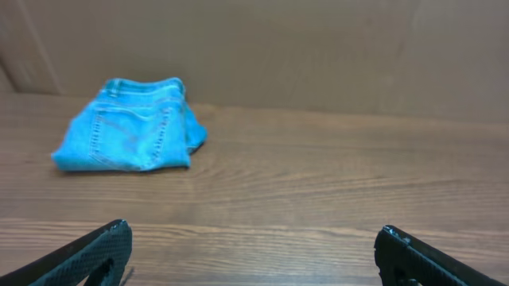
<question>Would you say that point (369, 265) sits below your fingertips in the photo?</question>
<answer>yes</answer>
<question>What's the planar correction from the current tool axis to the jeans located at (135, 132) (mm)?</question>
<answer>left 216 millimetres, down 114 millimetres</answer>
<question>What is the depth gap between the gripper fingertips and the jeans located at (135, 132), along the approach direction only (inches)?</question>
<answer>14.0 inches</answer>
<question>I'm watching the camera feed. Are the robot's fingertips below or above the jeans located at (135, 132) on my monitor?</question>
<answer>below</answer>
